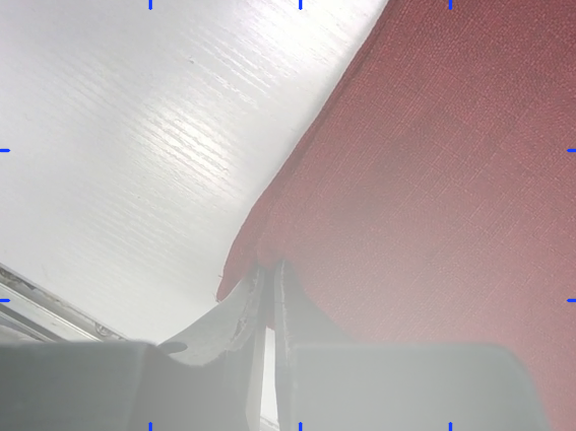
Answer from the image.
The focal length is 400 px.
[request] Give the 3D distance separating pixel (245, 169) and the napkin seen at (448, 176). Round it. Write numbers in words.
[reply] seven centimetres
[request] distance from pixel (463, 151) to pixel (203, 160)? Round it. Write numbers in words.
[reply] nine centimetres
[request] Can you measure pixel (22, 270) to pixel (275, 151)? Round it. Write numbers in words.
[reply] eleven centimetres
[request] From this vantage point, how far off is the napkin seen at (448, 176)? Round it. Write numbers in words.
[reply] fourteen centimetres
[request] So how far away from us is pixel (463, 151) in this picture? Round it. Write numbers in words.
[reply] fourteen centimetres
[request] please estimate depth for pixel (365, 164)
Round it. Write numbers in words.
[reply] fourteen centimetres
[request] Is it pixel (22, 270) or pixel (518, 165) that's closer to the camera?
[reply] pixel (518, 165)
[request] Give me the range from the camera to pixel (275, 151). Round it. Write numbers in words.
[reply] fourteen centimetres
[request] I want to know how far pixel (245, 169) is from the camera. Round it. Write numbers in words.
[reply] fourteen centimetres
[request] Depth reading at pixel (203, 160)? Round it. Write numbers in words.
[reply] fourteen centimetres
